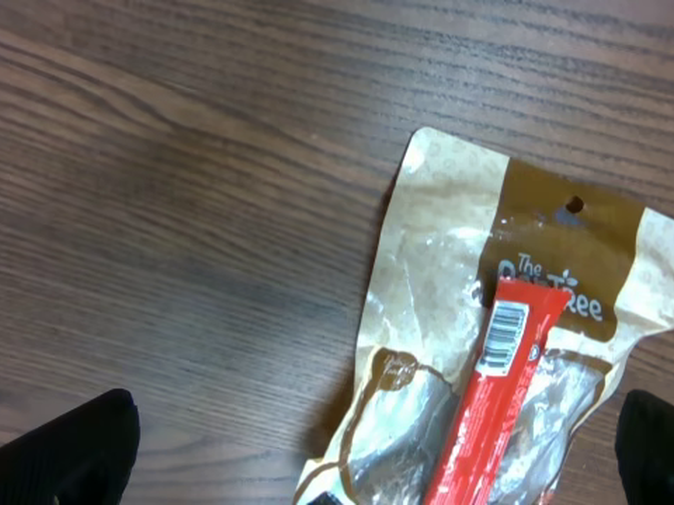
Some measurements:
Compared with the jaws, the red stick-shaped packet at <530, 303> is further to the right in the image.
In the image, the sideways direction toward the brown-and-white snack pouch at <489, 218> for the gripper is right.
Vertical direction in the photo, the brown-and-white snack pouch at <489, 218> to the red stick-shaped packet at <530, 303>: down.
